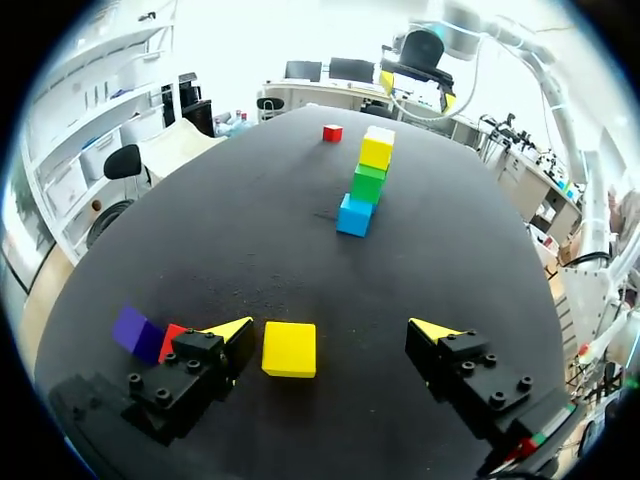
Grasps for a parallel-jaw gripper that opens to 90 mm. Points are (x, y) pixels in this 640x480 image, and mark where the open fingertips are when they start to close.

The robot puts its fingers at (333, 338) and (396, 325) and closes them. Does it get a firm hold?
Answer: No

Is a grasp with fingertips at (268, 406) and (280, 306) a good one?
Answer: Yes

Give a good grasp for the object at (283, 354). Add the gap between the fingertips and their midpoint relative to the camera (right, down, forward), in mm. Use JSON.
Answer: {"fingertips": [[254, 352], [330, 357]], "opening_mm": 52, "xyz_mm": [-26, 75, 126]}

